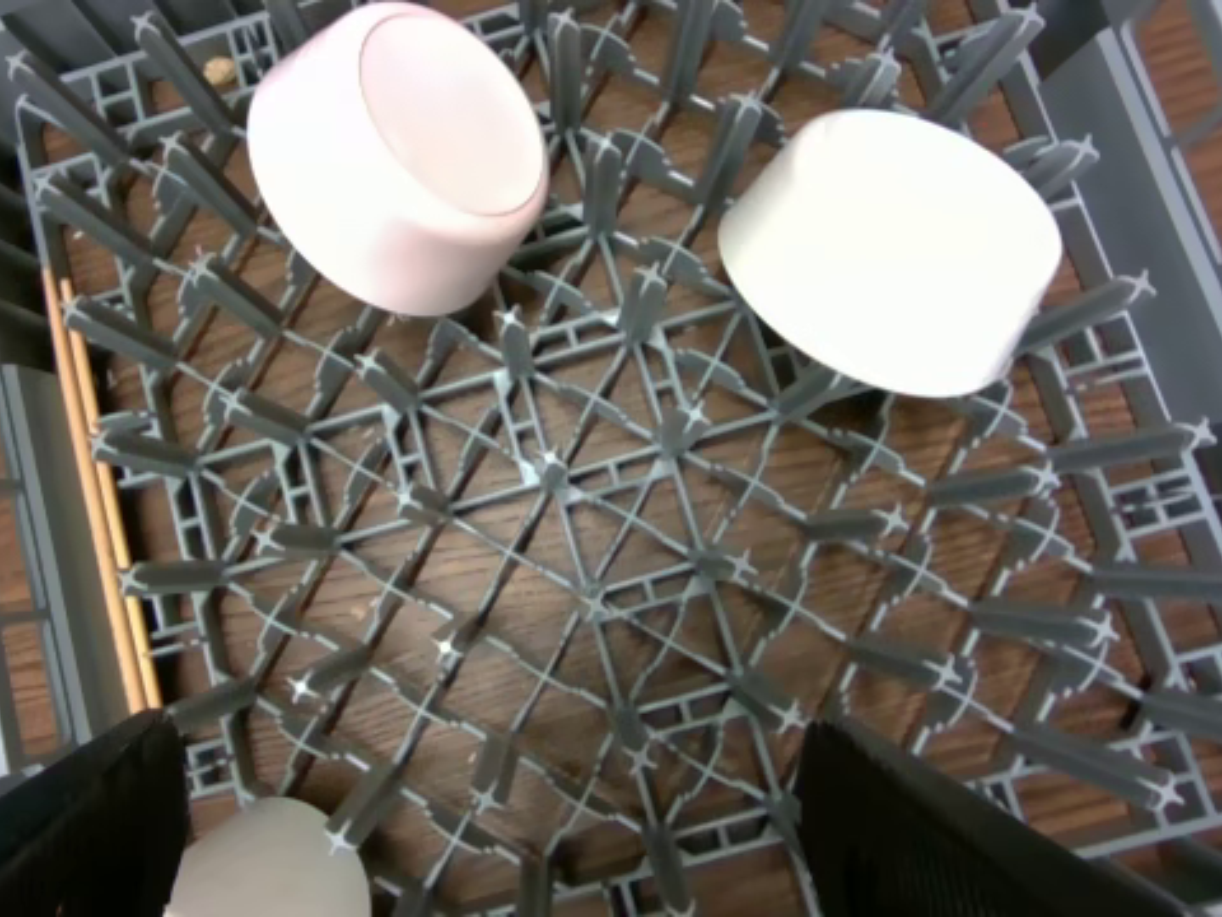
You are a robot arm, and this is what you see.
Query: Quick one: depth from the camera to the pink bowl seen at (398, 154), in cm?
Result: 27.7 cm
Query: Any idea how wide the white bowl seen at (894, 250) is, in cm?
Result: 10.3 cm
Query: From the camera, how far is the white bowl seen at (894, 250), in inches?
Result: 10.6 in
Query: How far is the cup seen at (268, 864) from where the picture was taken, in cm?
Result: 28.7 cm
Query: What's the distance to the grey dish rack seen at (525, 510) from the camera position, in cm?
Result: 37.3 cm
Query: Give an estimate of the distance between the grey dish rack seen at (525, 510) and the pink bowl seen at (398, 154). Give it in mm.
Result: 165 mm
